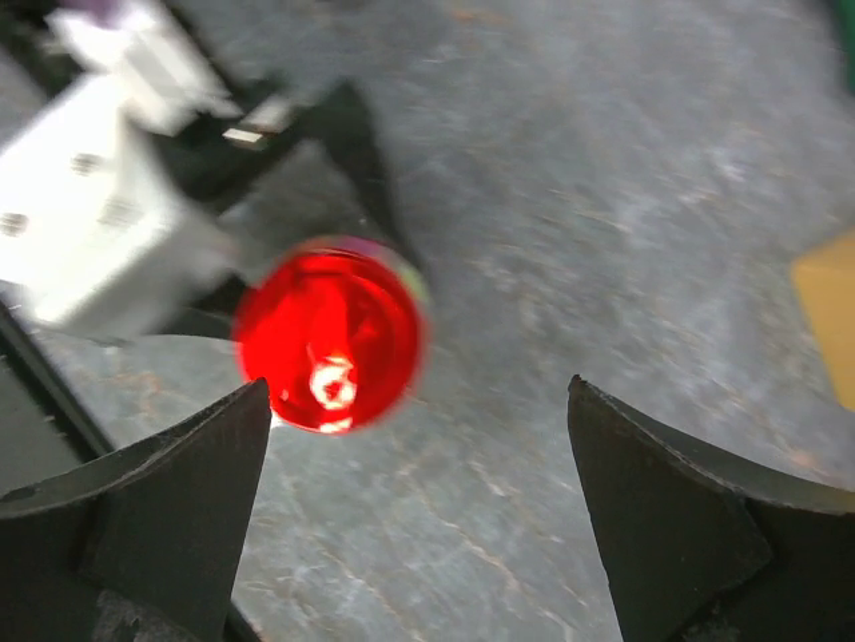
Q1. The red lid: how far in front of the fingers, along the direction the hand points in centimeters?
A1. 3.1 cm

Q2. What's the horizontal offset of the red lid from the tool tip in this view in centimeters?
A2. 2.9 cm left

